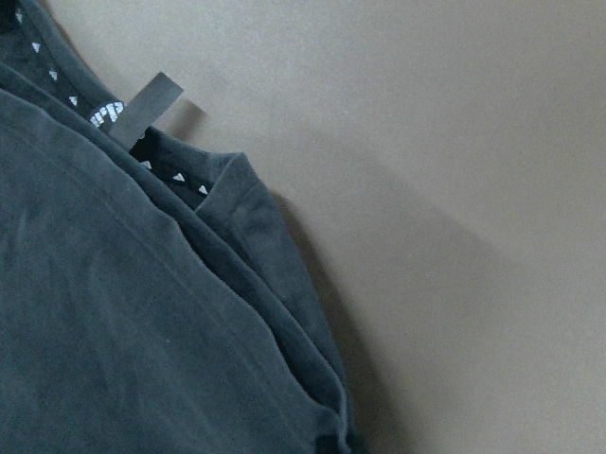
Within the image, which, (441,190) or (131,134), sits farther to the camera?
(131,134)

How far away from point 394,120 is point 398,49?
3.4cm

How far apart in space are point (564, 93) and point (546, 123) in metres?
0.016

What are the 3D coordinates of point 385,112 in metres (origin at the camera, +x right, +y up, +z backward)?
(0.040, 0.055, -0.212)

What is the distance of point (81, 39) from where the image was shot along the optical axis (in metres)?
0.244

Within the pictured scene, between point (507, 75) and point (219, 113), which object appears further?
point (219, 113)

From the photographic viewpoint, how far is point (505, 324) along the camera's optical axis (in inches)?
7.95

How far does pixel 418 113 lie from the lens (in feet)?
0.687

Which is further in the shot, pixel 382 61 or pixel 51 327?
pixel 51 327

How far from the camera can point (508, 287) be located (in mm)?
202

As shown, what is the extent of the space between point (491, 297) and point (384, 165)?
0.079 m

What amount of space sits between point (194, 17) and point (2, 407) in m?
0.236

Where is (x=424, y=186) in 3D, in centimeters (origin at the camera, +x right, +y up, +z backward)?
(5.7, 1.9, -20.9)

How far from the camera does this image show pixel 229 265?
0.212 meters

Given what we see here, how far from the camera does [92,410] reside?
0.230 meters

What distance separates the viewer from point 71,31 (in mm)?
245

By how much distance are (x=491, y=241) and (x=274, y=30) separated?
14.9 cm

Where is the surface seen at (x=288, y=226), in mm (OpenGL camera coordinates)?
(-8, 0, -221)

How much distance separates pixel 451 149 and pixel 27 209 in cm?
22.7

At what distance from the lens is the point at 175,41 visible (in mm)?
233

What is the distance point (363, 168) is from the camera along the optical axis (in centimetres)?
21.4
